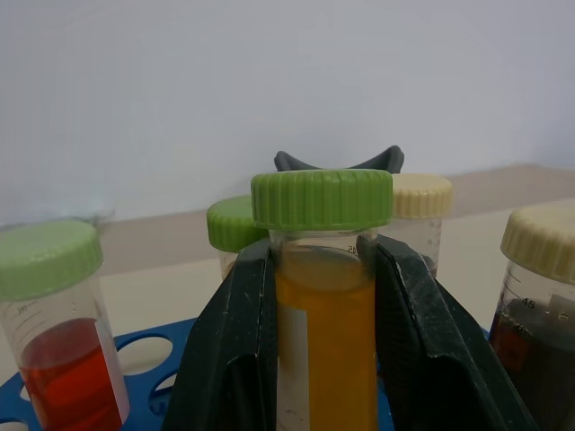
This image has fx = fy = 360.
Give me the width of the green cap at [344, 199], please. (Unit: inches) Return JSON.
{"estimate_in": 0.5}

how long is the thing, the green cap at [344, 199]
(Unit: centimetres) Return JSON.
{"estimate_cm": 3.2}

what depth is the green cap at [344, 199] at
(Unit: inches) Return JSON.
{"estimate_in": 2.9}

